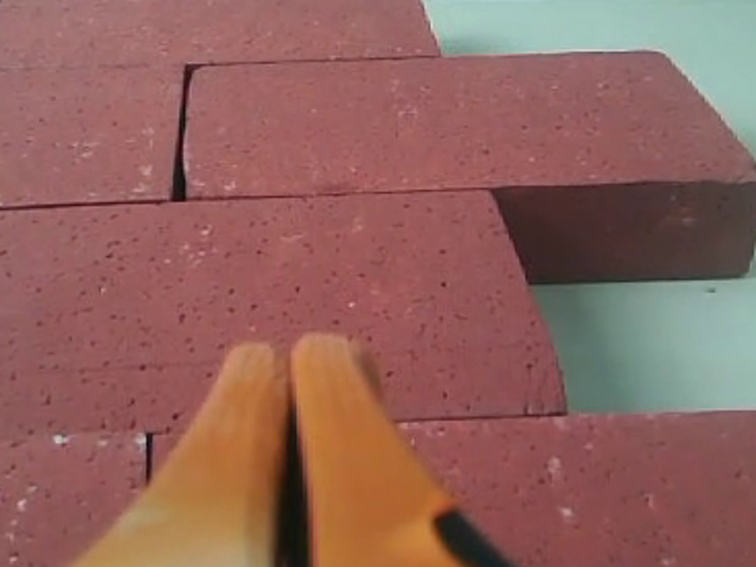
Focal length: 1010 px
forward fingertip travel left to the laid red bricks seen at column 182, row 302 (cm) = 20.4
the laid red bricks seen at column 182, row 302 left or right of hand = left
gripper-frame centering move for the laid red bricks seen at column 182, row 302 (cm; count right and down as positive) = -3.7, 9.9
